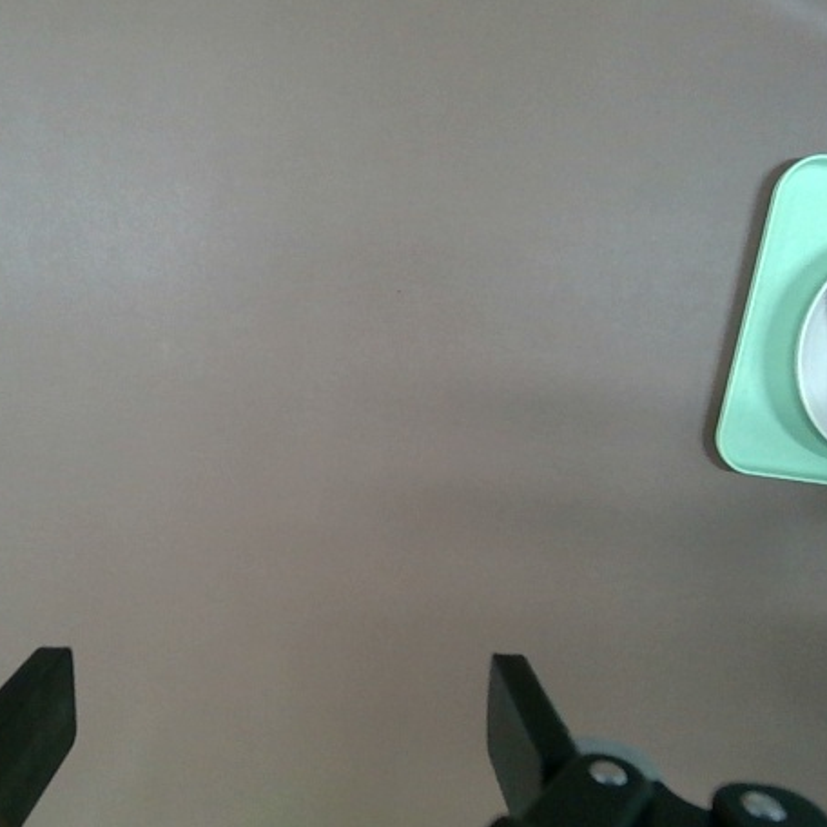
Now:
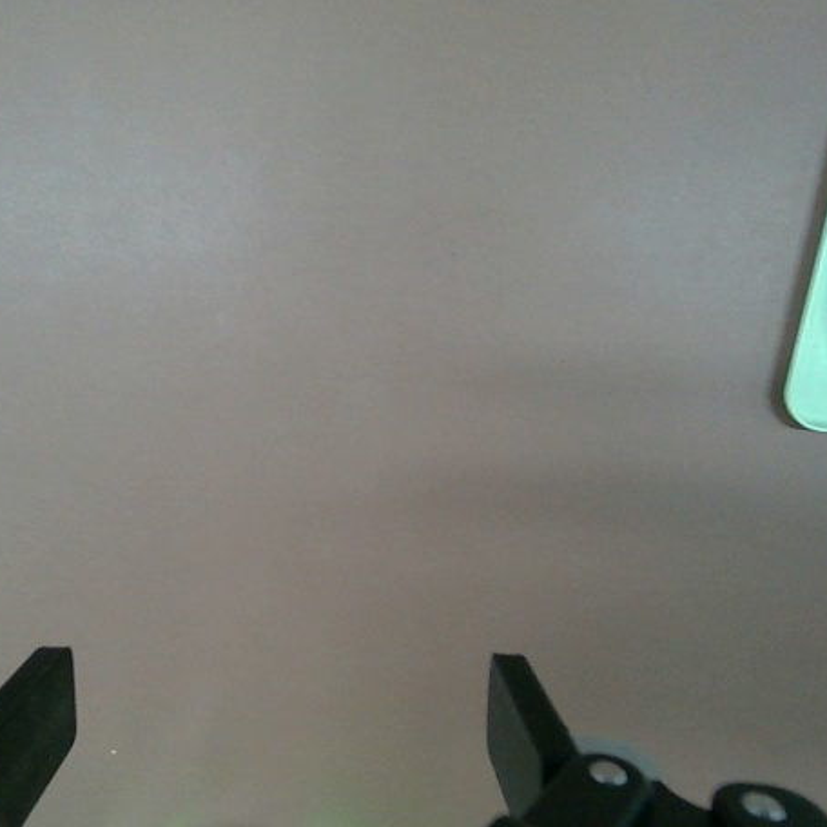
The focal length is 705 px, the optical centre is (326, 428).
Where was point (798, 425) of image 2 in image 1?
[727, 466]
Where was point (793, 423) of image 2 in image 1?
[722, 464]
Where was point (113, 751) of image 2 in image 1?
hidden
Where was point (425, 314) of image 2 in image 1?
[370, 349]
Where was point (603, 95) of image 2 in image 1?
[546, 142]
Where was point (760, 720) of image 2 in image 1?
[690, 756]
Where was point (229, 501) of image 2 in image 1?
[169, 530]
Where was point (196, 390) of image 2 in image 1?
[138, 418]
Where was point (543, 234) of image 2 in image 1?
[486, 275]
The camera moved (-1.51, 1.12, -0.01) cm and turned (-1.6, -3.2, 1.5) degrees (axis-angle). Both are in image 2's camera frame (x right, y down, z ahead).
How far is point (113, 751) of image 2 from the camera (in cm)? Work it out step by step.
Match in image 1: hidden, so can't triangulate
Depth ≈ 67.7 cm
